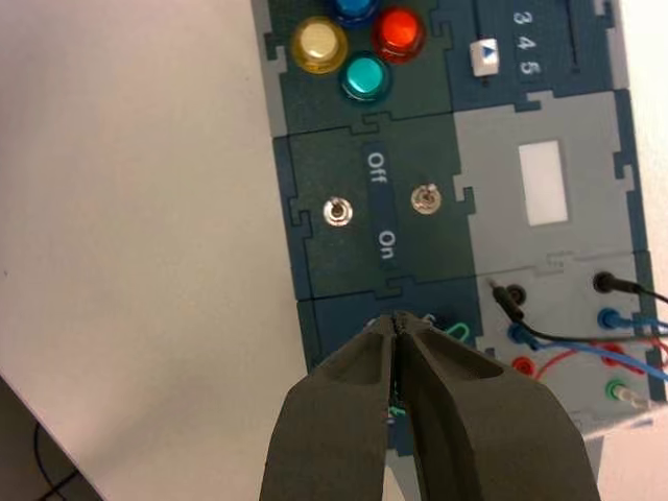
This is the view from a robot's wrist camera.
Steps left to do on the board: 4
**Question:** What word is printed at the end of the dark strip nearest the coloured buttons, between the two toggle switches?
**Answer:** Off

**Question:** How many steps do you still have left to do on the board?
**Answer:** You have 4 steps left to do.

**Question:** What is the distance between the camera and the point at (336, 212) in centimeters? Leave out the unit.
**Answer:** 26.6

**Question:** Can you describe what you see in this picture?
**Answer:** Your dark gripper is over a grey and dark blue-green task board with coloured buttons, toggle switches, a slider and plugged-in cables, lying on a white surface.

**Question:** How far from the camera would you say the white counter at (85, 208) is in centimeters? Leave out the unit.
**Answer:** 36.5

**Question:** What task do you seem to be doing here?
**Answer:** You seem to be working on a task board of switches, buttons and cables, though the exact step isn't clear.

